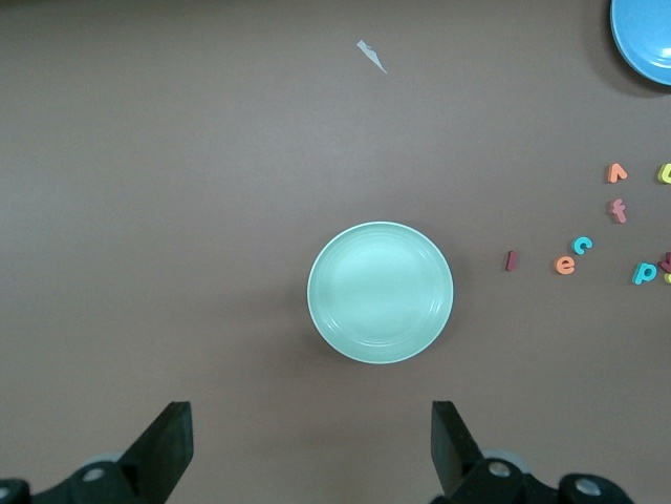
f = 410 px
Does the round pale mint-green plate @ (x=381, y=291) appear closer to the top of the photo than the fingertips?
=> yes
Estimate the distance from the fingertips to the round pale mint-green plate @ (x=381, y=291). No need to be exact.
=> 41 cm
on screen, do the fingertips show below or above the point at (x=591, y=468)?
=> above
